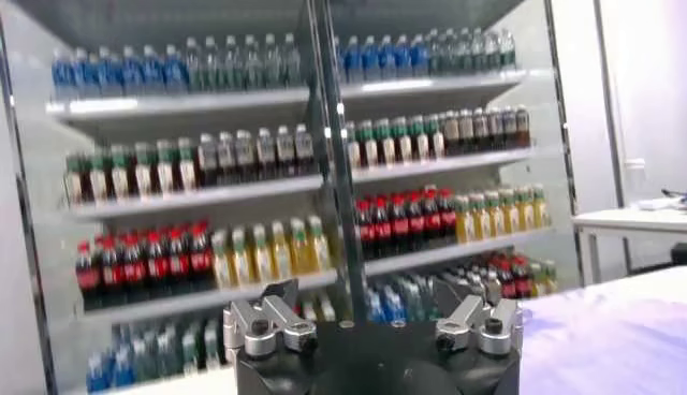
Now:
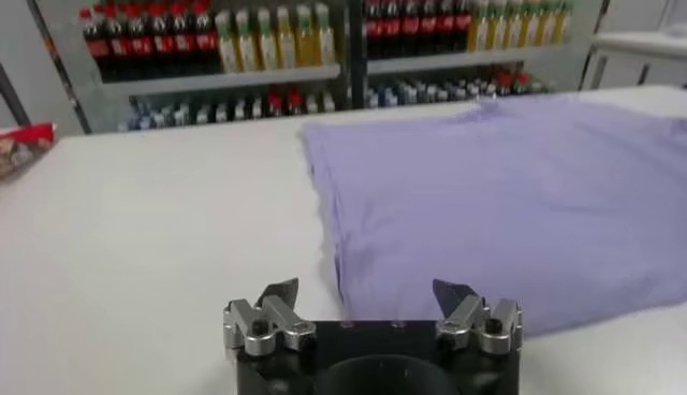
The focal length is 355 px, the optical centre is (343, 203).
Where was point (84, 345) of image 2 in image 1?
out of view
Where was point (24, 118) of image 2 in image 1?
out of view
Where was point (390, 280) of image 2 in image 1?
out of view
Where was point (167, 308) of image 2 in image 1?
out of view
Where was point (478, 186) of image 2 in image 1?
out of view
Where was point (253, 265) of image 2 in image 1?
out of view
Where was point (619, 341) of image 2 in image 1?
out of view
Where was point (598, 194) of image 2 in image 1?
out of view
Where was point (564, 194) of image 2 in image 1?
out of view
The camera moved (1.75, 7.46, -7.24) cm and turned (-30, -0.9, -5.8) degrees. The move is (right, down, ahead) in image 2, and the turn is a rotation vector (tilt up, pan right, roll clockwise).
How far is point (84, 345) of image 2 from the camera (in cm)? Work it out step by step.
Match in image 1: out of view, so can't triangulate
Depth by eye ≈ 25.3 cm
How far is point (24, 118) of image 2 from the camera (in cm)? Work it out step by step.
Match in image 1: out of view, so can't triangulate
Depth by eye ≈ 179.6 cm
